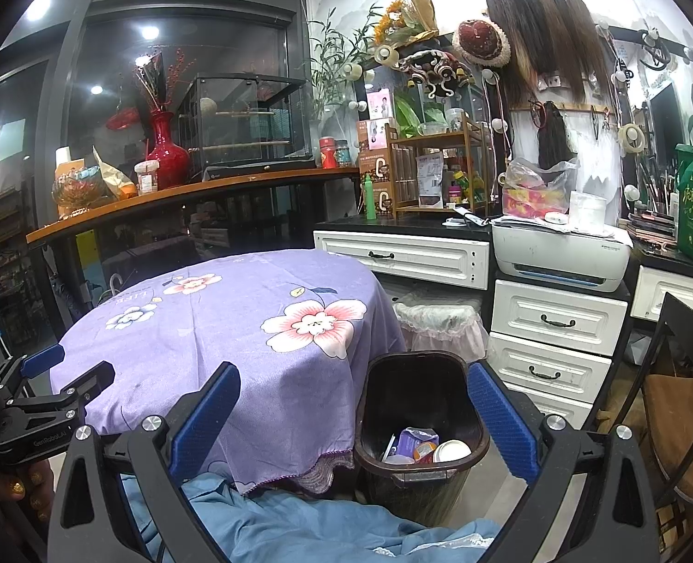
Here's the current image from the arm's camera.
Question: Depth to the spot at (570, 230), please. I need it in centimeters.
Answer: About 53.1 centimeters

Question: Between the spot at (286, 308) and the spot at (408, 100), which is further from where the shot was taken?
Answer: The spot at (408, 100)

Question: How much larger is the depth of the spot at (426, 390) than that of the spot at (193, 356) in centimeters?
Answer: About 26.8 centimeters

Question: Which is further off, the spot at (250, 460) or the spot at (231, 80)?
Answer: The spot at (231, 80)

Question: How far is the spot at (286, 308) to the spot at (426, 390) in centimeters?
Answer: About 37.5 centimeters

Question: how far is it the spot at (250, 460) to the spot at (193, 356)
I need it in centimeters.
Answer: About 15.4 centimeters

